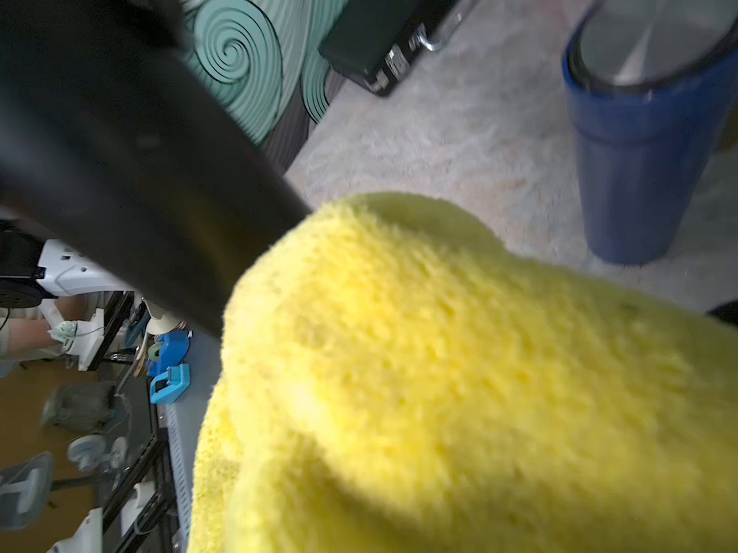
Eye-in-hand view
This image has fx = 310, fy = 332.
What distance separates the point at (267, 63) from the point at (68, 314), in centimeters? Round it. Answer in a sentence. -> A straight line from the point at (267, 63) to the point at (68, 314) would be 105 cm long.
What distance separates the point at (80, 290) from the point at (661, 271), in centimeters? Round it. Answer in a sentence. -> A straight line from the point at (80, 290) to the point at (661, 271) would be 58 cm long.
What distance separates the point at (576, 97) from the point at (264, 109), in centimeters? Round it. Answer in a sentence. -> A straight line from the point at (576, 97) to the point at (264, 109) would be 64 cm long.
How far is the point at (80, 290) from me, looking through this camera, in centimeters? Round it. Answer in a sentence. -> The point at (80, 290) sits 32 cm from the camera.
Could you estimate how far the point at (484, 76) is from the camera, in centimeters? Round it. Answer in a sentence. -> From the lens, the point at (484, 76) is about 45 cm away.
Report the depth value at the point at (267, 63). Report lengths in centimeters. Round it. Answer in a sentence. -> The estimated depth of the point at (267, 63) from the camera is 61 cm.
